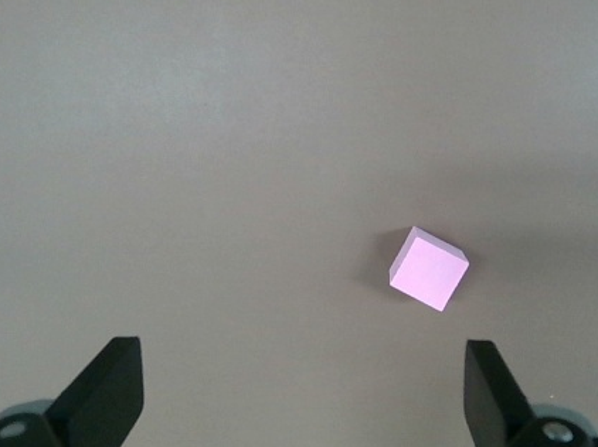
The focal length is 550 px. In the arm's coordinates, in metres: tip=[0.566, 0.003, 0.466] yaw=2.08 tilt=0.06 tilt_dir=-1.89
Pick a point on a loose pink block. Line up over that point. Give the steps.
Loose pink block: pixel (430, 268)
Spot straight below the gripper: (346, 199)
Gap right in the picture ~ 0.088 m
Gap up in the picture ~ -0.068 m
Picture right, in the arm's axes = (cos(yaw), sin(yaw)) = (cos(2.08), sin(2.08)) = (-0.487, 0.873)
Picture up, in the arm's axes = (-sin(yaw), cos(yaw)) = (-0.873, -0.487)
Move = gap right * picture right + gap up * picture up = 0.088 * (-0.487, 0.873) + (-0.068) * (-0.873, -0.487) = (0.017, 0.110) m
Goal = tip + move = (0.566, 0.003) + (0.017, 0.110) = (0.583, 0.113) m
Length of the move = sqrt(0.017**2 + 0.110**2) = 0.111 m
Lined up before the move (within 0.02 m)? 0.111 >= 0.02, so no
